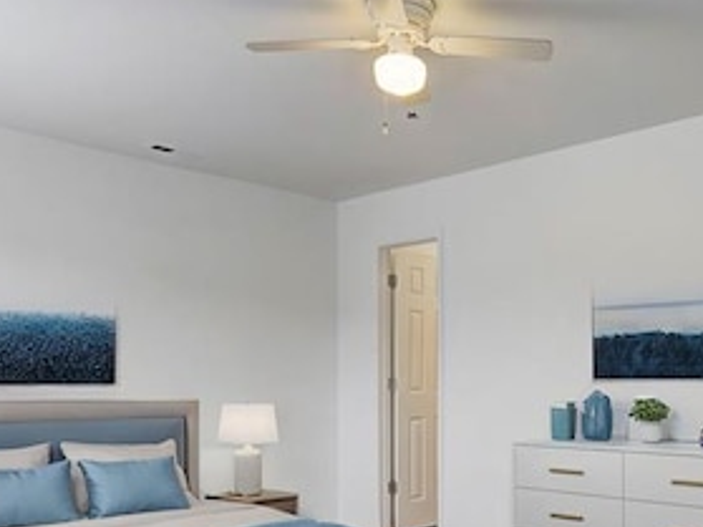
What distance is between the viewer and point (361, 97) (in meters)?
3.94

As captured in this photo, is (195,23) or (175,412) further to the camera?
(175,412)

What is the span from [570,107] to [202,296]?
2.62 m

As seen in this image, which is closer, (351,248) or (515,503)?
(515,503)

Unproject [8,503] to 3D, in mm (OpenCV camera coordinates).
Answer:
(-1417, 1036, 3746)

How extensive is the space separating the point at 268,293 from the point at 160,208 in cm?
86

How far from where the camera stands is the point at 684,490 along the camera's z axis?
130 inches

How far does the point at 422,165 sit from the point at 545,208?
83 centimetres

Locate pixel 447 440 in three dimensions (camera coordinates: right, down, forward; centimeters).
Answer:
(61, 112, 507)

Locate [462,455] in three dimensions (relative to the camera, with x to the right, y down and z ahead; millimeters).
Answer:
(688, 1197, 4967)

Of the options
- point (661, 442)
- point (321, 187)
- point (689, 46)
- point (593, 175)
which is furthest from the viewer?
point (321, 187)

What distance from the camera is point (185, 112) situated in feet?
14.1

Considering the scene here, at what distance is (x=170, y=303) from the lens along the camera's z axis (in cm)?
523

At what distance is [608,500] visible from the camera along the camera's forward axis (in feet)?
11.9

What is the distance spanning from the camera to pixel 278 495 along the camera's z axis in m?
4.95

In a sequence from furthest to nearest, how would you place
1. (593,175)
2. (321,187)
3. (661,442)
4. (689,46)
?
(321,187)
(593,175)
(661,442)
(689,46)

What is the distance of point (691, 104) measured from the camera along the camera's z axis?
147 inches

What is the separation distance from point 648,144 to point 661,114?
26cm

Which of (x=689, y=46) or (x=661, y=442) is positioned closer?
(x=689, y=46)

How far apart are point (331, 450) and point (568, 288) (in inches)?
88.6

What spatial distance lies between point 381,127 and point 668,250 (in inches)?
63.3

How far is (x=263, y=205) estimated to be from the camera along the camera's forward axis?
5.75 metres

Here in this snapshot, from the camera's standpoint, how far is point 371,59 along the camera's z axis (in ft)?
11.5
